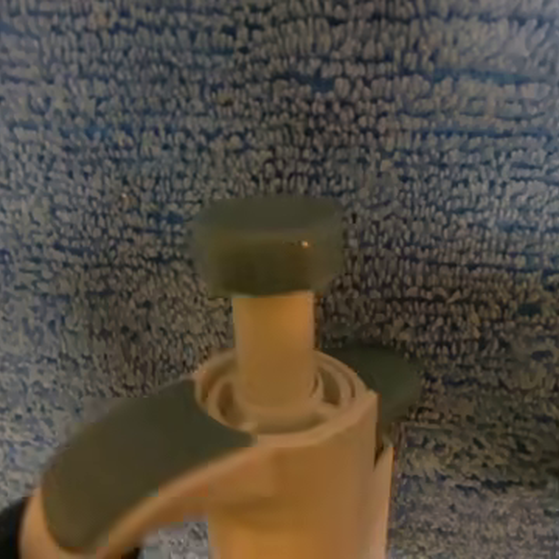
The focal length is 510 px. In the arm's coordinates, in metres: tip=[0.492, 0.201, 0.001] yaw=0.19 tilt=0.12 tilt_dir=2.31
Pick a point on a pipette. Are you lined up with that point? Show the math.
Pipette: pixel (277, 452)
Going straight down, the gripper lands at: (347, 467)
Offset right in the image ~ -0.006 m
Offset up in the image ~ 0.023 m
Image right, in the arm's axes = (cos(yaw), sin(yaw)) = (cos(0.19), sin(0.19)) = (0.982, 0.189)
Image up, in the arm's axes = (-sin(yaw), cos(yaw)) = (-0.189, 0.982)
Move = offset right * image right + offset up * image up = -0.006 * (0.982, 0.189) + 0.023 * (-0.189, 0.982) = (-0.010, 0.021) m
New position = tip + move = (0.492, 0.201) + (-0.010, 0.021) = (0.482, 0.222) m
Distance to move = sqrt((-0.010)**2 + 0.021**2) = 0.023 m
Lined up (within 0.02 m)? 0.023 >= 0.02, so no
